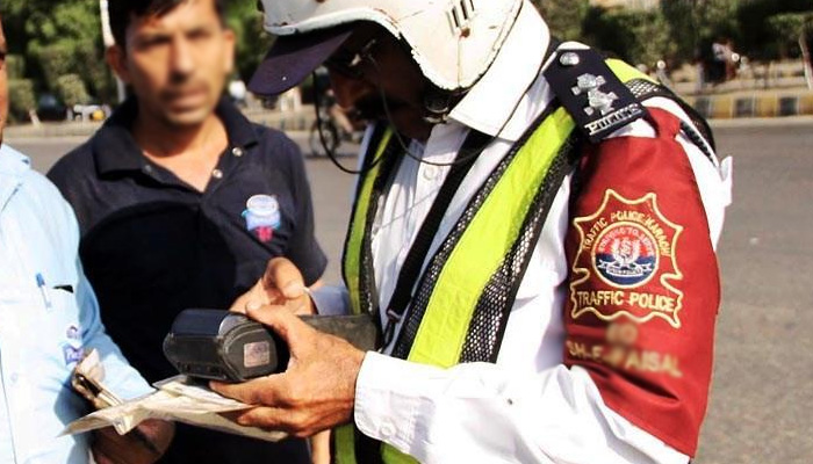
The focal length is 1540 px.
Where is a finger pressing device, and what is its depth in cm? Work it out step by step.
Location: (245, 342)
Edges: (164, 349), (375, 333)
Apparent size = √((375 - 164)² + (349 - 333)²) = 212 px
Real size ≈ 18.0 cm
Depth = focal length · real size / apparent size = 1540 · 18.0 / 212 = 130.8 cm
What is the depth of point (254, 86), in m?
1.366
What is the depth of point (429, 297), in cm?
136.4
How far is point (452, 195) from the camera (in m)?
1.427
